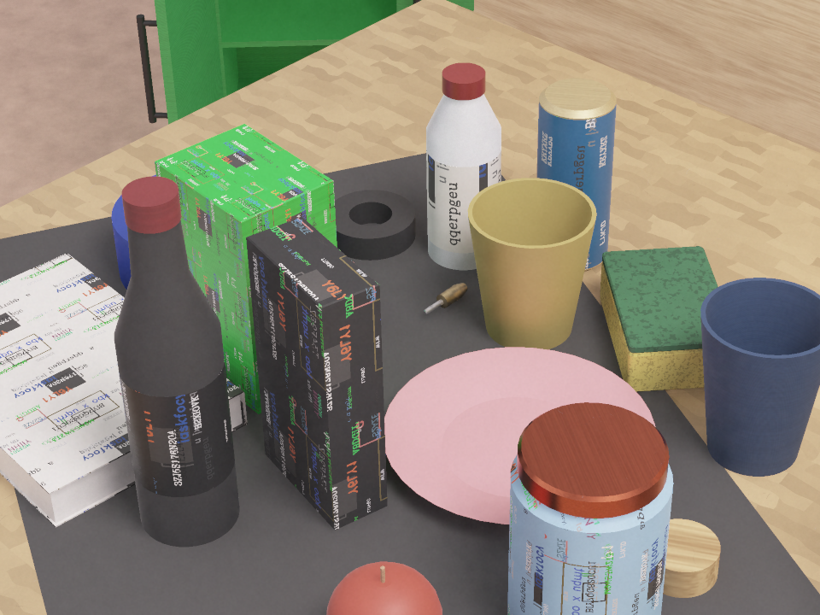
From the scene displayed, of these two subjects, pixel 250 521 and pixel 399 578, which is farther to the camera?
pixel 250 521

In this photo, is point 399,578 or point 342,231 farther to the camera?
point 342,231

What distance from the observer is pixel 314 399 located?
1005mm

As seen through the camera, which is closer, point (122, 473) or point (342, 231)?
point (122, 473)

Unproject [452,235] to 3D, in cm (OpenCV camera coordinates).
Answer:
(3.0, -5.1, 125.0)

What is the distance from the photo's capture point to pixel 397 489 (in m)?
1.08

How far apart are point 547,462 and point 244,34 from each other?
1.81m

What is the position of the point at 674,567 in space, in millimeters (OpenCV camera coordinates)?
(150, 147, 992)

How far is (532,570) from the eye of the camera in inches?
36.39

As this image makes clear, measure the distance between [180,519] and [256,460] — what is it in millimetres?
88

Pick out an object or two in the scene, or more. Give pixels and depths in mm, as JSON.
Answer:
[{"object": "box", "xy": [319, 370], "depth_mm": 984}]

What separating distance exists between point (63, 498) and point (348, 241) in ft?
1.05

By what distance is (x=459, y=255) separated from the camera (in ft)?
4.13

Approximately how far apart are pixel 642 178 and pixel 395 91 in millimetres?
240

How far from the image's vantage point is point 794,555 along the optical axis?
102.7 centimetres

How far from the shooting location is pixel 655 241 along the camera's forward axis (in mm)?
1293

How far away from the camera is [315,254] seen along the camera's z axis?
0.99 meters

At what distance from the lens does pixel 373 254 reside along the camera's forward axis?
127.6 centimetres
